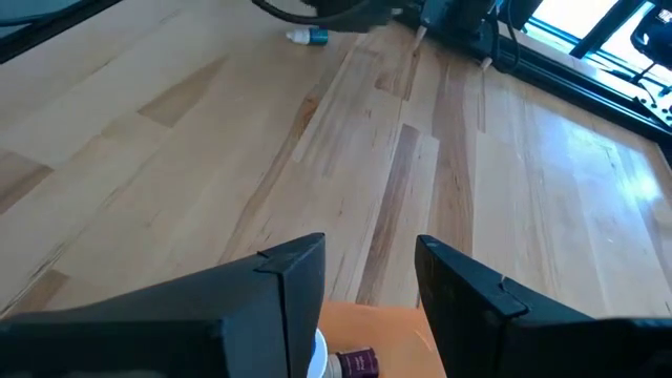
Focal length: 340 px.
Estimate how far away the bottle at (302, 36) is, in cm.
39.8
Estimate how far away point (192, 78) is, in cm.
30.9
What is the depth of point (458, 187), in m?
0.334
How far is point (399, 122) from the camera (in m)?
0.365
